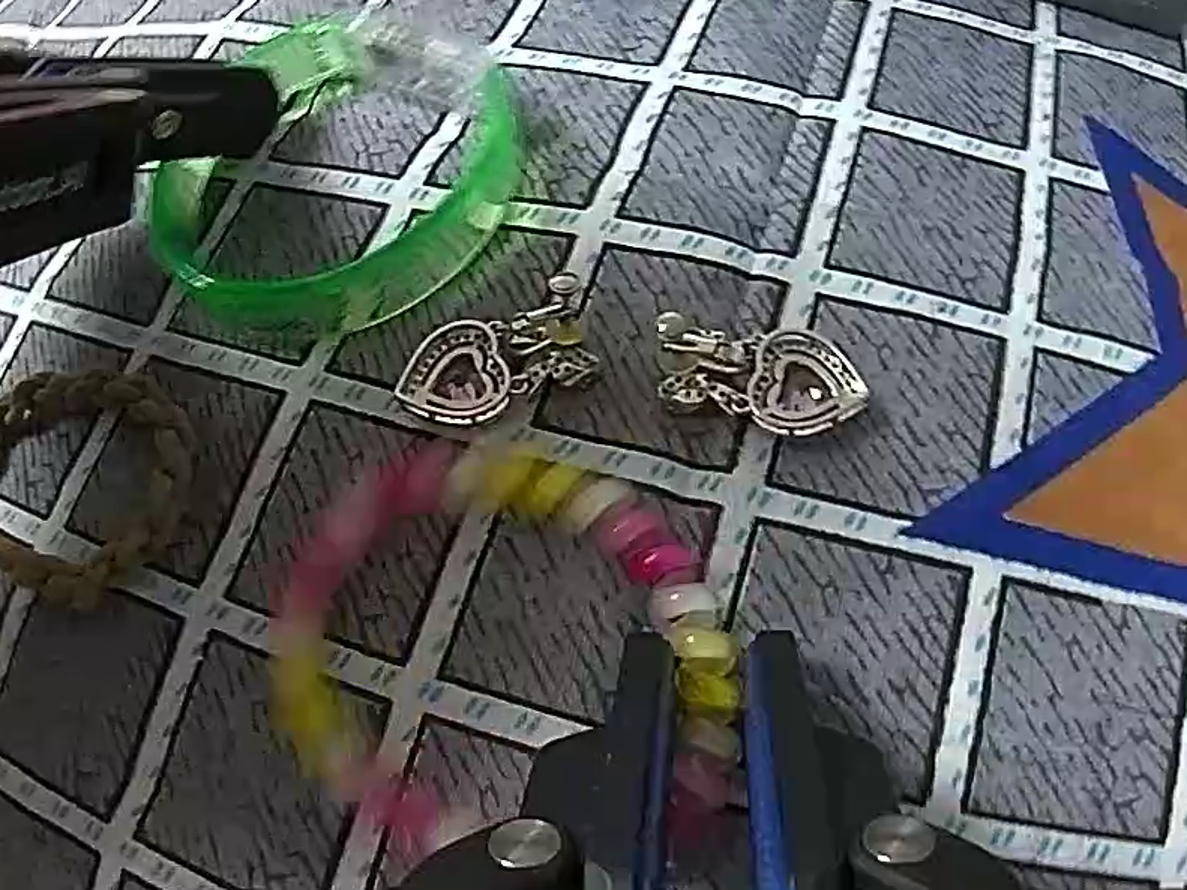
**Question:** Is the heart pendant at pixel (x=803, y=387) more than 3.8 cm in width? (Y/N)
**Answer:** N

**Question:** Which lateral direction should the heart pendant at pixel (x=803, y=387) be displaced in so that it is horizontally centred in the frame, the camera remaining stationary?
**Answer:** left

